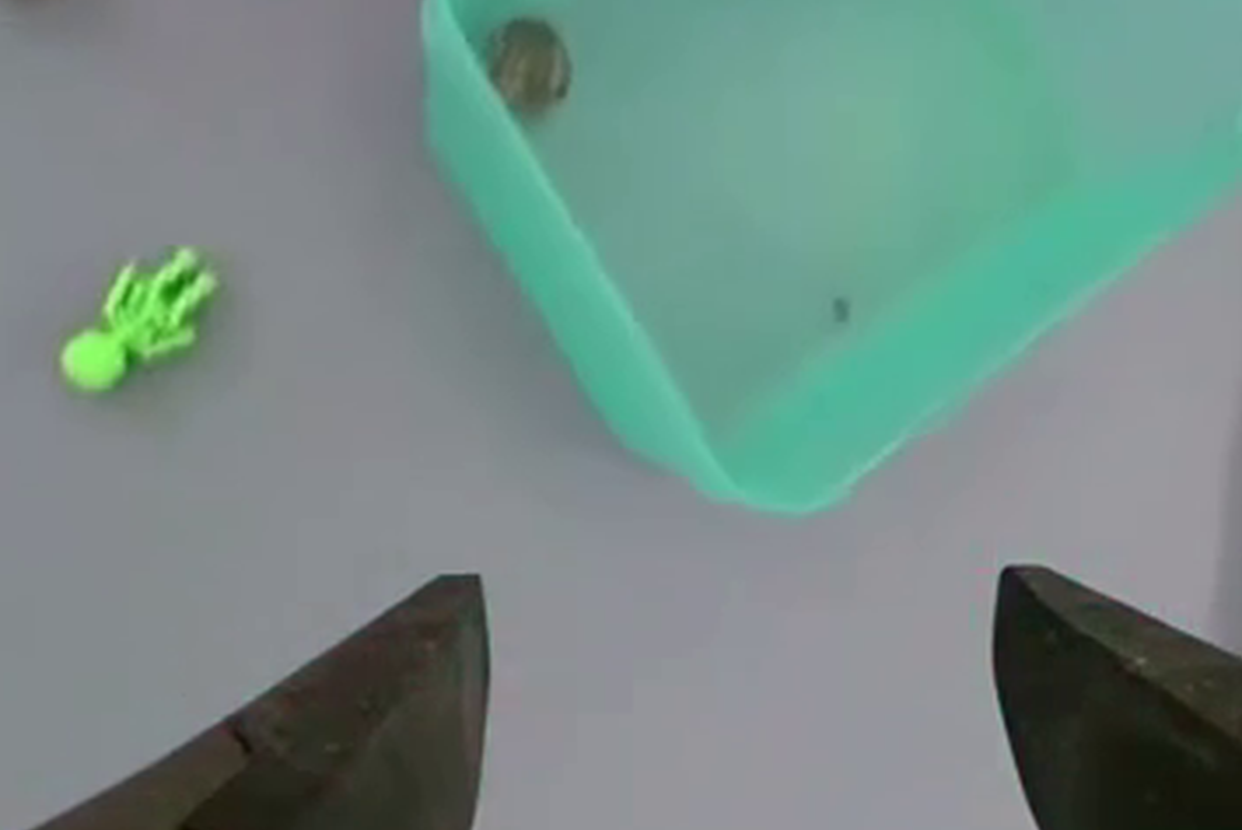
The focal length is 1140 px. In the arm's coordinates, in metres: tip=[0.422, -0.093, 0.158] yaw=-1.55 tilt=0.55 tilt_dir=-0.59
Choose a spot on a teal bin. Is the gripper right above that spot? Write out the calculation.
Teal bin: at (876, 134)
Where the gripper would land: (442, 585)
Error right in the image ≈ 0.111 m
Error up in the image ≈ 0.117 m
Image right, in the arm's axes = (cos(yaw), sin(yaw)) = (cos(-1.55), sin(-1.55)) = (0.021, -1.000)
Image up, in the arm's axes = (-sin(yaw), cos(yaw)) = (1.000, 0.021)
Move = error right × image right + error up × image up = 0.111 × (0.021, -1.000) + 0.117 × (1.000, 0.021) = (0.119, -0.109) m
Target = tip + move = (0.422, -0.093) + (0.119, -0.109) = (0.541, -0.202) m
Distance to move = √(0.119² + (-0.109)²) = 0.161 m
Lined up (within 0.02 m)? 0.161 ≥ 0.02, so no
